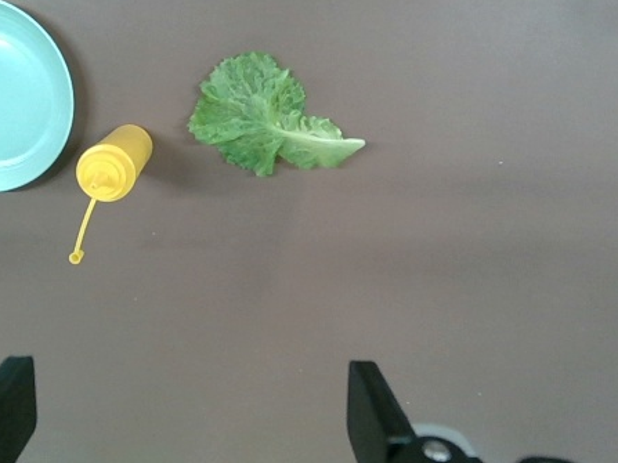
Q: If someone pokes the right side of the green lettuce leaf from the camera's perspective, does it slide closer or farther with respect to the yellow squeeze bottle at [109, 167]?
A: closer
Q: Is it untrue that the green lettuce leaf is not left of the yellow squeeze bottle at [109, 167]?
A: no
